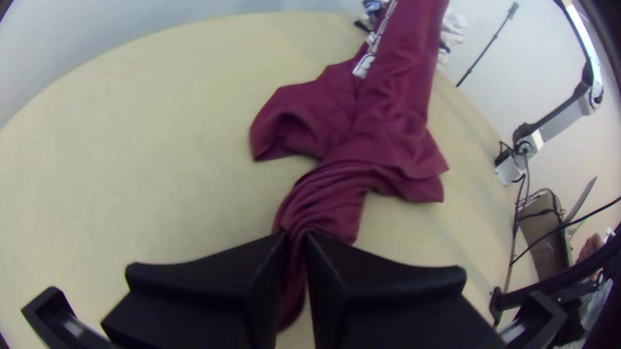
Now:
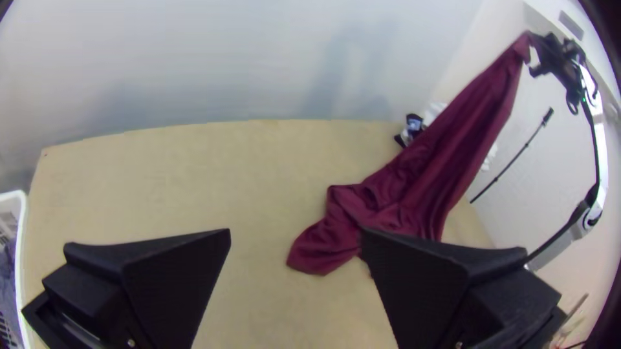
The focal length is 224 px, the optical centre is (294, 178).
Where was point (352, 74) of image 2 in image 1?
out of view
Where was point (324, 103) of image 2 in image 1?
[272, 6]
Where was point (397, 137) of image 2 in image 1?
[357, 22]
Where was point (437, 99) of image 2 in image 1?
out of view
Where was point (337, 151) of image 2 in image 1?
[297, 32]
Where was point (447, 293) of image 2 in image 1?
on the gripper
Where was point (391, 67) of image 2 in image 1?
out of view
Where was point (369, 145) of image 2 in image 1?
[331, 29]
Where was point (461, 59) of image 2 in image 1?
out of view
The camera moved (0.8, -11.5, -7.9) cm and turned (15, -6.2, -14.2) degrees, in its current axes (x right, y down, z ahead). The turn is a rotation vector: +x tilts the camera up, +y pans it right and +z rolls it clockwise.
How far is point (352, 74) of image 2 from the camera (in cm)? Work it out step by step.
Same point in image 1: out of view, so can't triangulate
Estimated depth ≈ 68.1 cm
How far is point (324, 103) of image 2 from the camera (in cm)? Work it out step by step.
Same point in image 1: (272, 6)
Lens distortion: too large to triangulate
Estimated depth ≈ 74.2 cm
